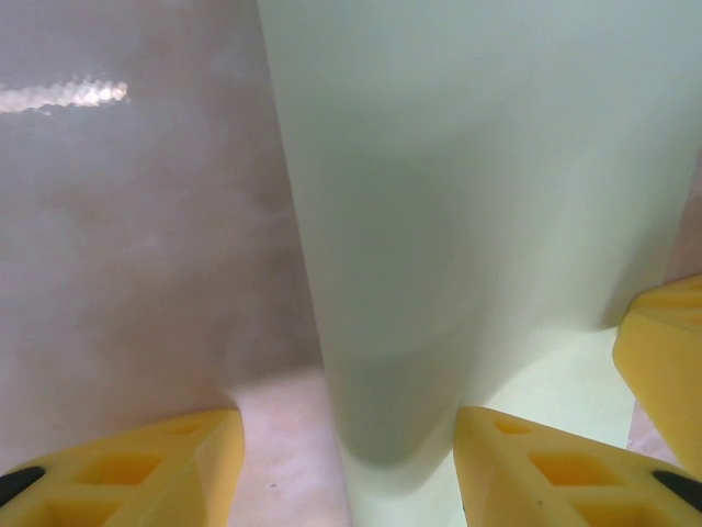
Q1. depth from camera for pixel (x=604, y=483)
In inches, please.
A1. About 2.5 in from the camera.

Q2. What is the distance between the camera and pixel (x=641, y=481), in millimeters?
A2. 61 mm or so.

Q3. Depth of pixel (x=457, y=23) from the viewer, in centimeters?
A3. It's 6.6 cm away.

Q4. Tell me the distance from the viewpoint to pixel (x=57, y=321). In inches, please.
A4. Depth: 2.9 in.

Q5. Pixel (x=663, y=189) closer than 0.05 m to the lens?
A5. No.

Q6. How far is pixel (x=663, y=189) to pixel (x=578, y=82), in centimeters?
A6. I get 3.7 cm.

